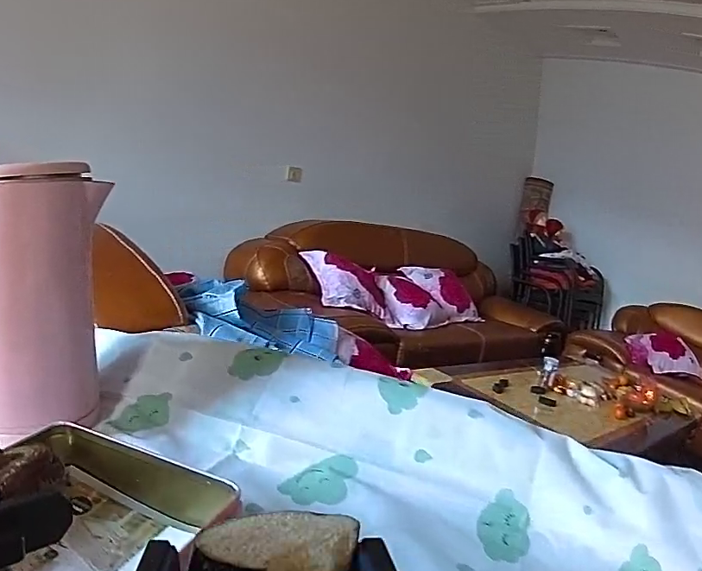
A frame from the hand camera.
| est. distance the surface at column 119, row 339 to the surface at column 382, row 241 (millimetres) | 2795 |
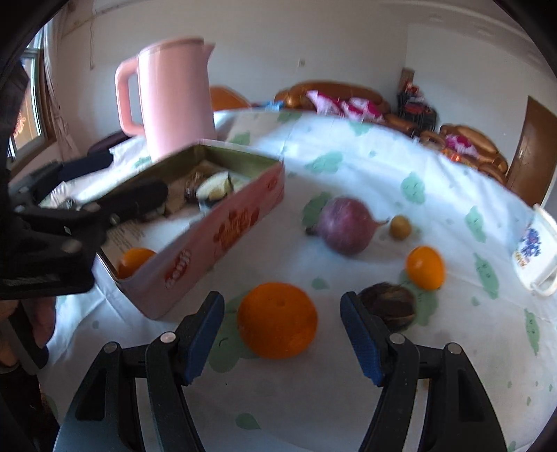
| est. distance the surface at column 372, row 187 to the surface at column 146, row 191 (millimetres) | 268 |
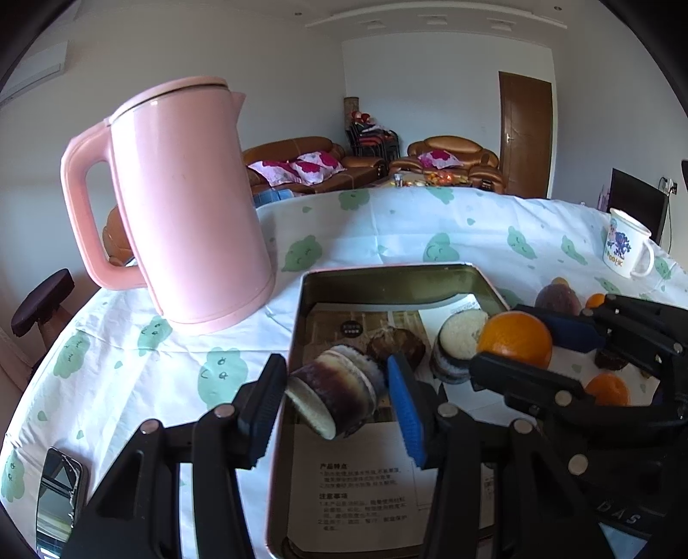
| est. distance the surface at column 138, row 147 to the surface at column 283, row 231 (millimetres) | 220 |
